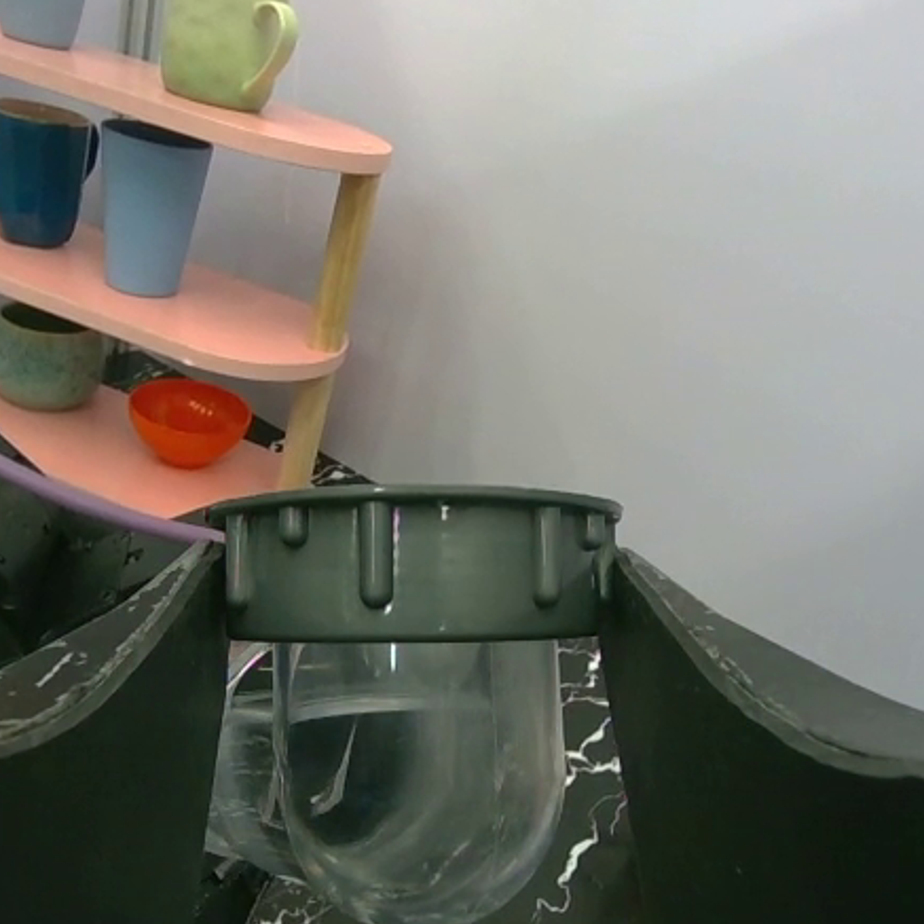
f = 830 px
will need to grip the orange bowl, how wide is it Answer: 4.0 inches.
